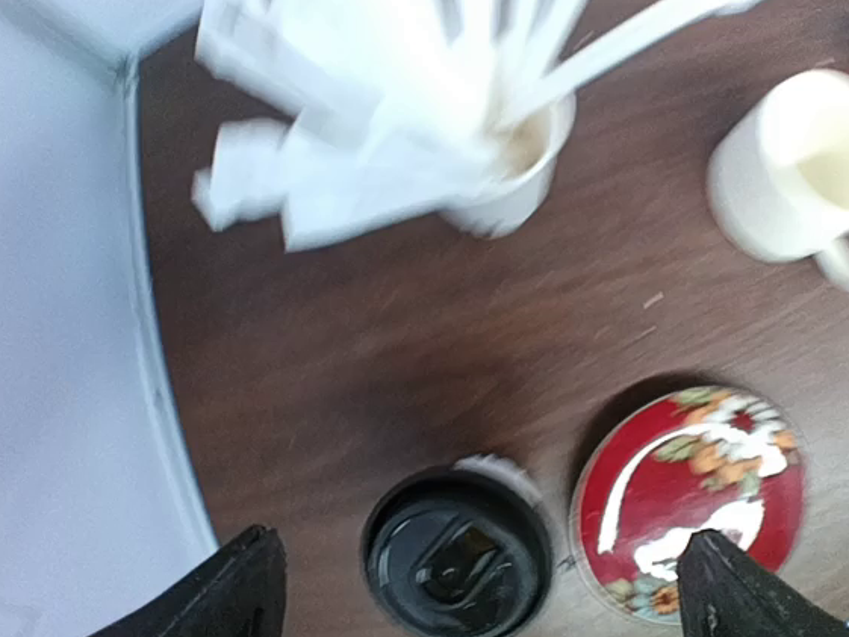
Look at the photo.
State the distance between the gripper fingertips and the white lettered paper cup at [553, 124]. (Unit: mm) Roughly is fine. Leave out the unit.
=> 190
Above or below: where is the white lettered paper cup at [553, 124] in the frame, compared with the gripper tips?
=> above
